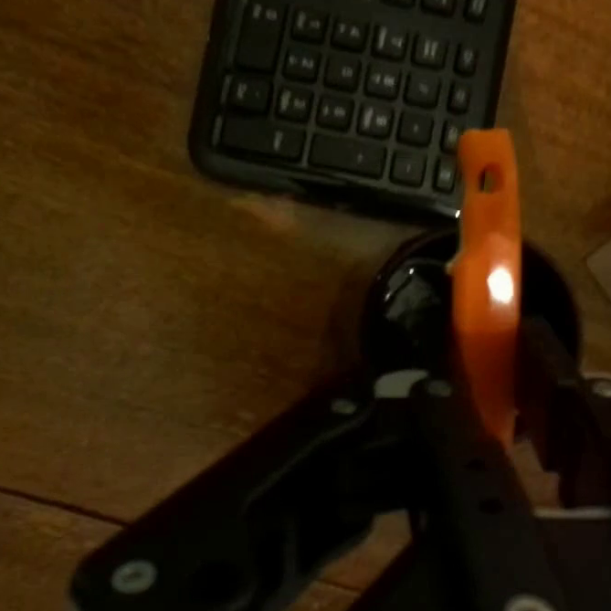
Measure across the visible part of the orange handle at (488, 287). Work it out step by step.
Actual size ≈ 1.5 cm
Edge pixels: (452, 287), (520, 288)
Apparent size = sqrt((520 - 452)^2 + (288 - 287)^2) = 68 px
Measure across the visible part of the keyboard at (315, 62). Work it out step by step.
Actual size ≈ 13.6 cm
Edge pixels: (208, 43), (498, 96)
Apparent size = sqrt((498 - 208)^2 + (96 - 43)^2) = 295 px
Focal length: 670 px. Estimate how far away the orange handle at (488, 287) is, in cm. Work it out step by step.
Distance = focal length * actual size / apparent size = 670 * 1.5 / 68 = 14.8 cm
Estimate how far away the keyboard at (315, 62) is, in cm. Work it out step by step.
Distance = focal length * actual size / apparent size = 670 * 13.6 / 295 = 30.9 cm
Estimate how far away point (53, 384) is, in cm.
30.3
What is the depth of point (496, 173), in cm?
15.4
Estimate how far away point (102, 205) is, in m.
0.308
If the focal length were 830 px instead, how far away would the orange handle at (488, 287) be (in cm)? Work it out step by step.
Distance = focal length * actual size / apparent size = 830 * 1.5 / 68 = 18.3 cm
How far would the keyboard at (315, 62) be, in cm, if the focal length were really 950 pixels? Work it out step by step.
Distance = focal length * actual size / apparent size = 950 * 13.6 / 295 = 43.8 cm
